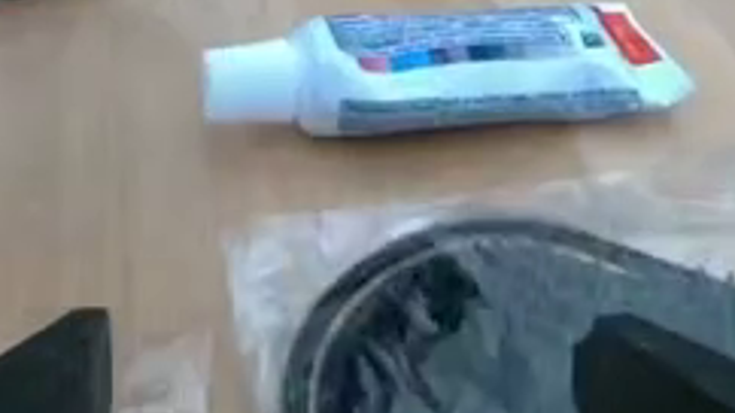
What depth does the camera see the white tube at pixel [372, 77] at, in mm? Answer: Looks like 199 mm.
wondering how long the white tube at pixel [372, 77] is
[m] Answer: About 0.102 m, I think.
